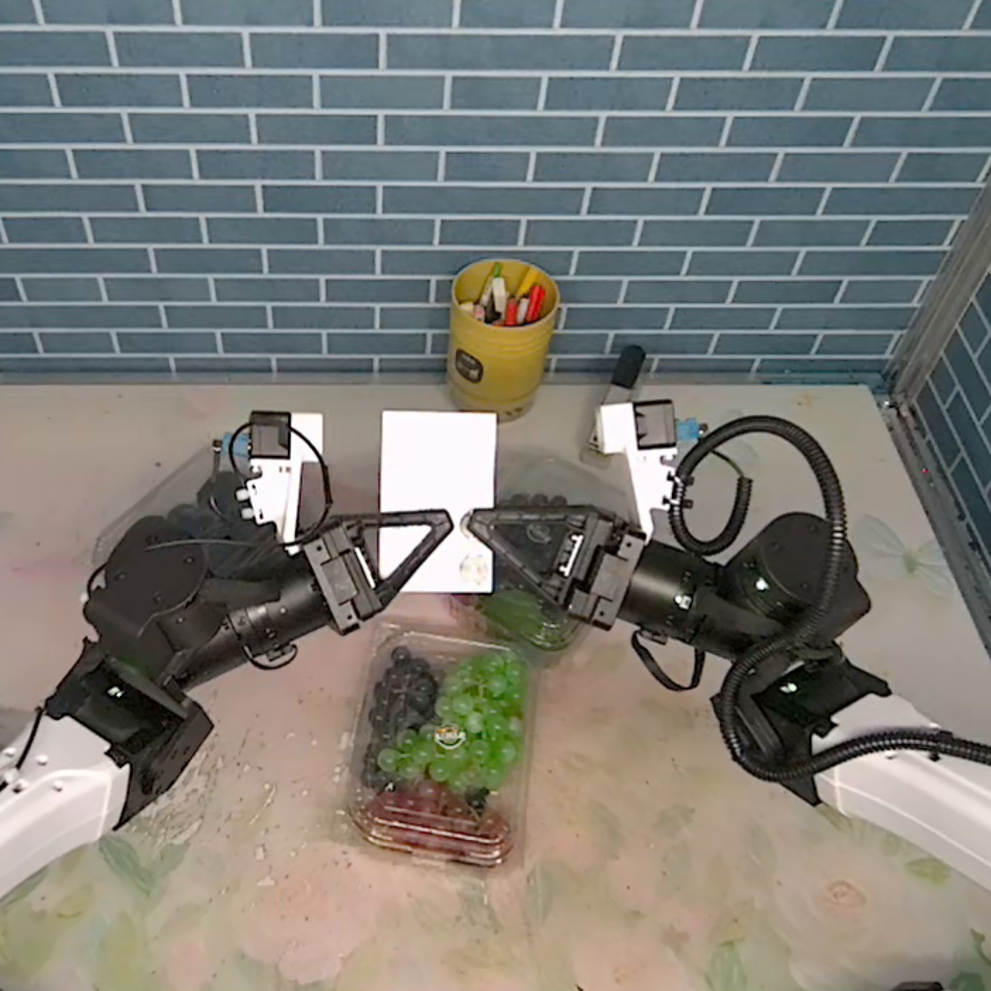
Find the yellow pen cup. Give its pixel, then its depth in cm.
(501, 325), 109.9 cm
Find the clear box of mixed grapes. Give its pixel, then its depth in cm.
(445, 722), 87.3 cm
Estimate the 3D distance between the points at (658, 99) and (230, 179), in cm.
43.1
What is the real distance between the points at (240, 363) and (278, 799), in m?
0.556
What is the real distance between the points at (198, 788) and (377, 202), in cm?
60.8
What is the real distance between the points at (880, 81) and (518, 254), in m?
0.380
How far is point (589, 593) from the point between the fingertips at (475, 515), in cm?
9.4
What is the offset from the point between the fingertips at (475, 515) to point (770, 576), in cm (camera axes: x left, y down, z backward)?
-15.5, 3.0, 10.5
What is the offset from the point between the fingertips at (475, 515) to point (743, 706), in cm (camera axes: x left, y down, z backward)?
-15.5, 11.2, 6.3
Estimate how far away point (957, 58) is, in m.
0.966
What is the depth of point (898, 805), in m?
0.560
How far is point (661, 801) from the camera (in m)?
0.912
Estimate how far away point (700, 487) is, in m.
0.680
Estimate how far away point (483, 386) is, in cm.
114.7
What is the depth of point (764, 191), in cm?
107.9
